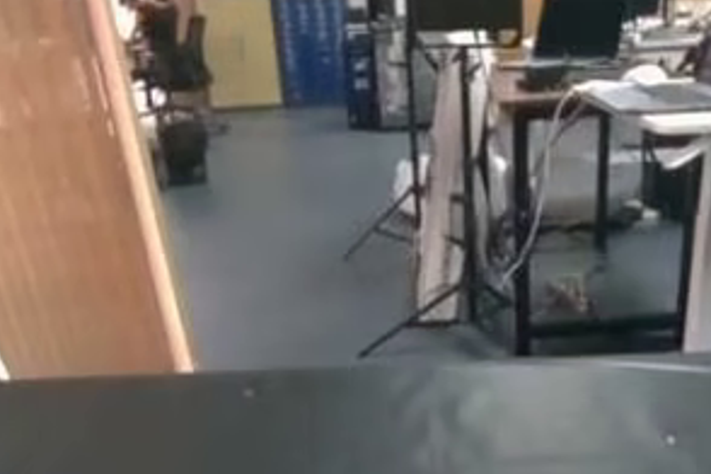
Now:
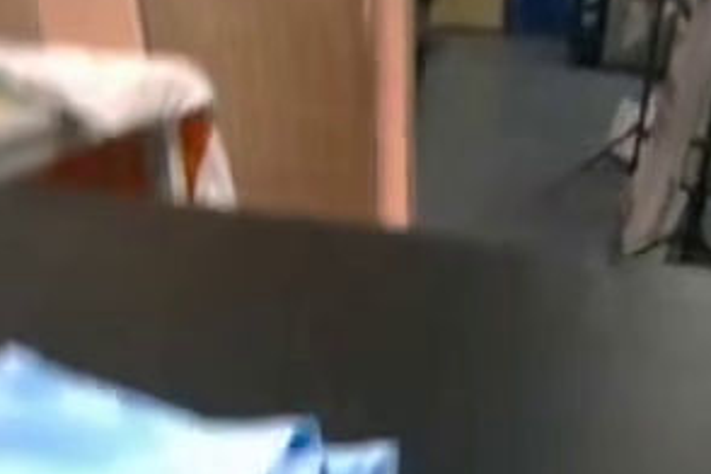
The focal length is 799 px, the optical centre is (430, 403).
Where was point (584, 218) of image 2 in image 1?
[379, 278]
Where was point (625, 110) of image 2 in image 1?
[402, 170]
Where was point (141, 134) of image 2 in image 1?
out of view
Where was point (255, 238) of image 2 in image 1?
out of view
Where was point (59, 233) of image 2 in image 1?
out of view
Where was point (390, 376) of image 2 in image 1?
out of view
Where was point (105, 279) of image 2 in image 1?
out of view
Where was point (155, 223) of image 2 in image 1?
out of view
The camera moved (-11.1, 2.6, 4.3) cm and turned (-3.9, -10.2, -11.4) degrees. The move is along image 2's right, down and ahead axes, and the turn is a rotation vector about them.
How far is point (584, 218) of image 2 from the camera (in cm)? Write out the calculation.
Match in image 1: (379, 278)
Lens distortion: small
Corrected for the turn = (379, 278) rotated by (3.9, 10.2, 11.4) degrees = (553, 227)
Shift in x = 553 - 584 = -31 px
Pixels from centre = 553 - 430 = 123 px
Depth = (focal length × move right - pixels from centre × move ahead) / shift = (799 × (-11.1) - 123 × 4.3) / (-31) = (-8868.9 - 528.9) / (-31) = -9397.8 / (-31) = 303.2 cm
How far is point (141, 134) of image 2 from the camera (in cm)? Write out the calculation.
Match in image 1: out of view, so can't triangulate
Depth by eye ≈ 117.9 cm
